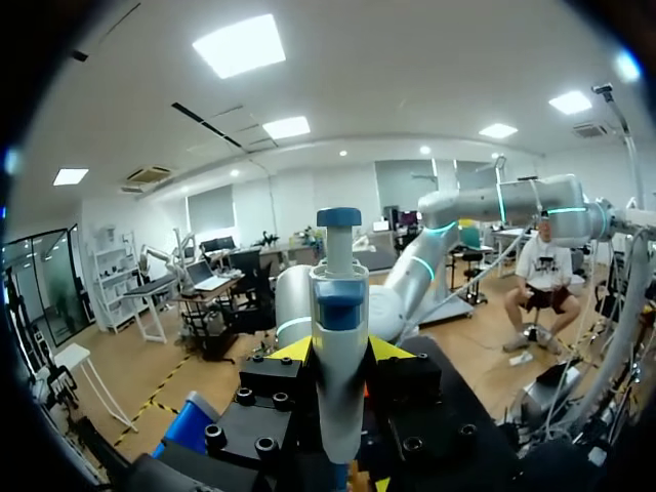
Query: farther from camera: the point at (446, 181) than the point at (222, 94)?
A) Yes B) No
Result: A
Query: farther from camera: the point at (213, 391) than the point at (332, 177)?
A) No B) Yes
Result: A
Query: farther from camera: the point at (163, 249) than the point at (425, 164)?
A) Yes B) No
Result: B
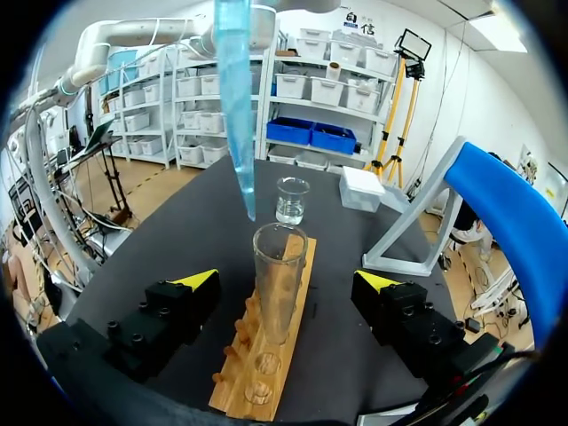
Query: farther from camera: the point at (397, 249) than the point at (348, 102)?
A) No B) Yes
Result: A
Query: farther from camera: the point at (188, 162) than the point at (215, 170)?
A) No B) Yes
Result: B
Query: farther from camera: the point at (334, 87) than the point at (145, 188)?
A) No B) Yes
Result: A
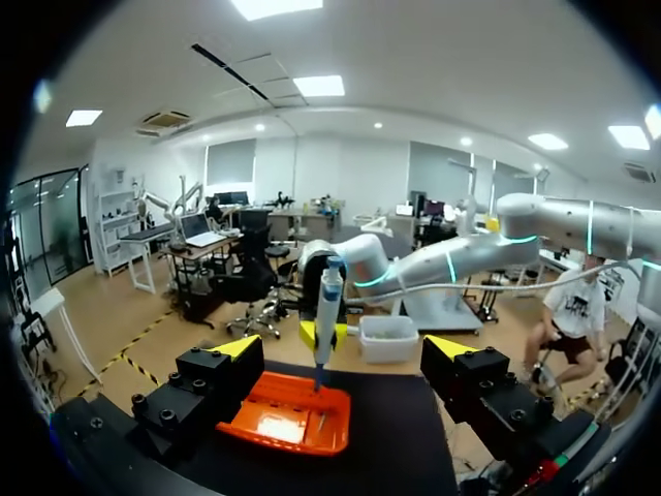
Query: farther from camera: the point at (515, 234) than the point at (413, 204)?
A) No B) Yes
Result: A
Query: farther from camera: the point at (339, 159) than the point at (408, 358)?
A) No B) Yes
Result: B
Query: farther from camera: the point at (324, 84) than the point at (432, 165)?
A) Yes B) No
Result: B
